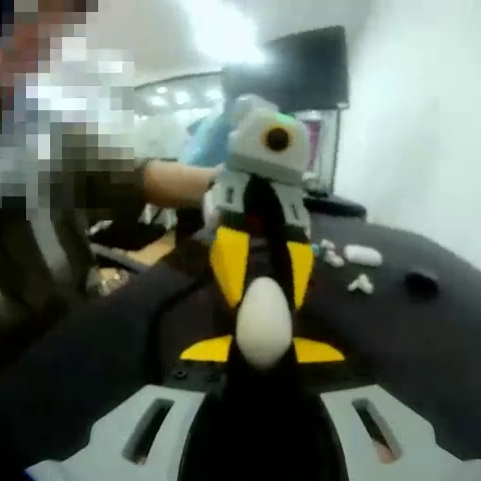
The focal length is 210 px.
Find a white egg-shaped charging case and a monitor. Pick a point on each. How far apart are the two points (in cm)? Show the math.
White egg-shaped charging case: at (264, 323), depth ≈ 9.8 cm
Monitor: at (288, 70), depth ≈ 65.0 cm
Offset in the image plane ≈ 74.1 cm
Depth offset = 65.0 - 9.8 = 55.2 cm
Straight-line distance = sqrt(offset in the image plane^2 + depth offset^2) = sqrt(74.1^2 + 55.2^2) = 92.4 cm
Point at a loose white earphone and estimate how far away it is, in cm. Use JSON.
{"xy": [360, 285], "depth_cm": 22.2}
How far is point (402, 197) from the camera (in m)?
0.86
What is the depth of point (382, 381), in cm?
9.9
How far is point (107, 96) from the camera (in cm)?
162.3
